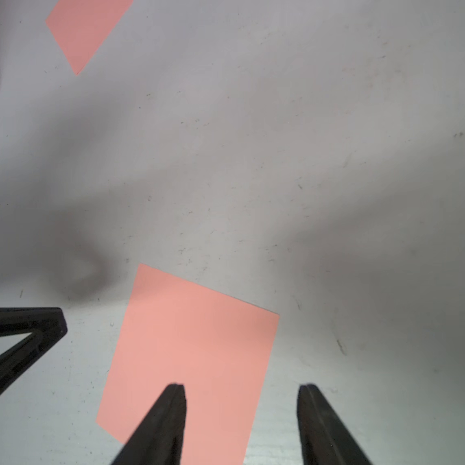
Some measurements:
* **fingertips → the paper at pixel (195, 338):** 0.097 metres
